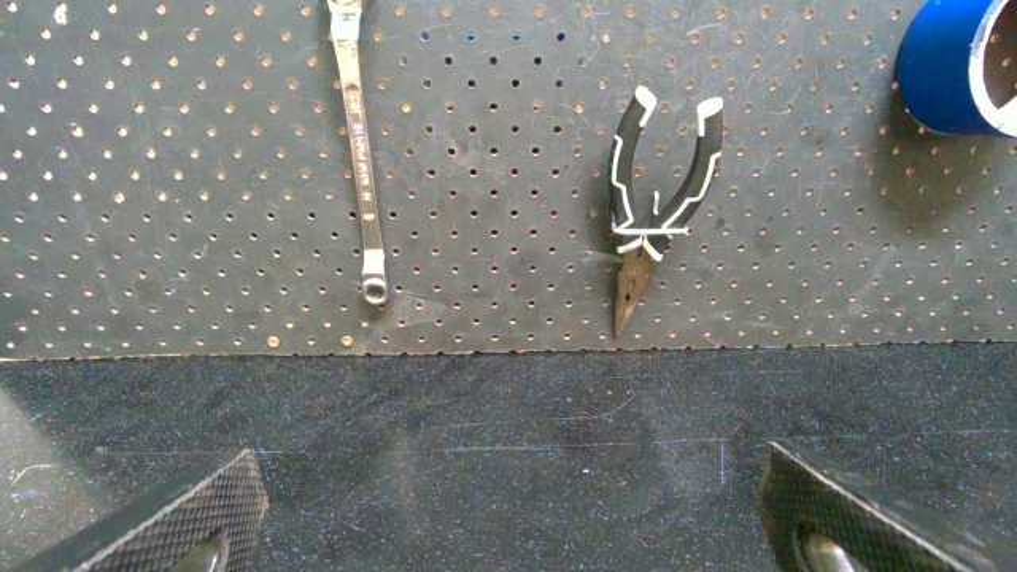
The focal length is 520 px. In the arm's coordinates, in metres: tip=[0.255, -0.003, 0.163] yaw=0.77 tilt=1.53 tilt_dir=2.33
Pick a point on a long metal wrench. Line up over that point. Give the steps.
Long metal wrench: at (372, 285)
Going straight down, the gripper lands: below the image
Gap right in the image ≈ -0.095 m
Gap up in the image ≈ 0.230 m
Image right, in the arm's axes = (cos(yaw), sin(yaw)) = (cos(0.77), sin(0.77)) = (0.718, 0.696)
Image up, in the arm's axes = (-sin(yaw), cos(yaw)) = (-0.696, 0.718)
Move = gap right × image right + gap up × image up = -0.095 × (0.718, 0.696) + 0.230 × (-0.696, 0.718) = (-0.228, 0.099) m
Goal = tip + move = (0.255, -0.003) + (-0.228, 0.099) = (0.027, 0.096) m
Distance to move = √((-0.228)² + 0.099²) = 0.249 m
Lined up to begin with (within 0.02 m)? 0.249 ≥ 0.02, so no
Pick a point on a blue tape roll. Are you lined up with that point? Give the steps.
Blue tape roll: at (941, 57)
Going straight down, the gripper lands: below the image
Gap right in the image ≈ 0.226 m
Gap up in the image ≈ 0.252 m
Image right, in the arm's axes = (cos(yaw), sin(yaw)) = (cos(0.77), sin(0.77)) = (0.718, 0.696)
Image up, in the arm's axes = (-sin(yaw), cos(yaw)) = (-0.696, 0.718)
Move = gap right × image right + gap up × image up = 0.226 × (0.718, 0.696) + 0.252 × (-0.696, 0.718) = (-0.013, 0.338) m
Goal = tip + move = (0.255, -0.003) + (-0.013, 0.338) = (0.242, 0.335) m
Distance to move = √((-0.013)² + 0.338²) = 0.338 m
Lined up (within 0.02 m)? 0.338 ≥ 0.02, so no
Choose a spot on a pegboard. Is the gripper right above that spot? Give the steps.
Pegboard: at (181, 224)
Going straight down, the gripper lands: below the image
Gap right in the image ≈ -0.217 m
Gap up in the image ≈ 0.230 m
Image right, in the arm's axes = (cos(yaw), sin(yaw)) = (cos(0.77), sin(0.77)) = (0.718, 0.696)
Image up, in the arm's axes = (-sin(yaw), cos(yaw)) = (-0.696, 0.718)
Move = gap right × image right + gap up × image up = -0.217 × (0.718, 0.696) + 0.230 × (-0.696, 0.718) = (-0.316, 0.014) m
Goal = tip + move = (0.255, -0.003) + (-0.316, 0.014) = (-0.061, 0.011) m
Distance to move = √((-0.316)² + 0.014²) = 0.316 m
Lined up (within 0.02 m)? 0.316 ≥ 0.02, so no
